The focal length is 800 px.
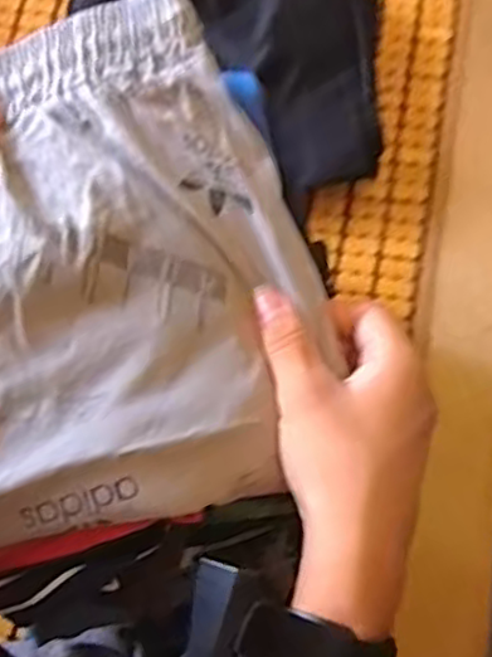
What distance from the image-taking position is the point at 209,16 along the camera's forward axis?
0.78 meters

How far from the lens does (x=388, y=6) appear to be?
822mm

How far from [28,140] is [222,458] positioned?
190 mm

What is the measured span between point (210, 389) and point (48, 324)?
0.08 meters

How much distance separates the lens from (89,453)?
0.34 metres

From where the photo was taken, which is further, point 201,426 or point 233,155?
point 233,155

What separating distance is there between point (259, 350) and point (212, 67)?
14.2cm

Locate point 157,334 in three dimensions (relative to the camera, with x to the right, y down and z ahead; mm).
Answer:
(-42, 4, 375)

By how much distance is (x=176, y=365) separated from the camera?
369 millimetres

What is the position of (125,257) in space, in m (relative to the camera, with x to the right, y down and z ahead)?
(-0.058, -0.032, 0.385)

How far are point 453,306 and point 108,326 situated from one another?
40.3 cm

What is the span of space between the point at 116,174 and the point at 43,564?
0.625 ft

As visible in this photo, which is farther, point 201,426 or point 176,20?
point 176,20

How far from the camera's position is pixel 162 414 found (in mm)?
353

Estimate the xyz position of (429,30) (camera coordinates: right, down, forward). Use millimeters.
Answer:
(163, -262, 816)

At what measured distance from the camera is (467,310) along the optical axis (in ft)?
2.30

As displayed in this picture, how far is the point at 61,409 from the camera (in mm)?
353

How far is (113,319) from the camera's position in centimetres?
37.4

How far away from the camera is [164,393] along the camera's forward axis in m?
0.36

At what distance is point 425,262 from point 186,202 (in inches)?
13.96
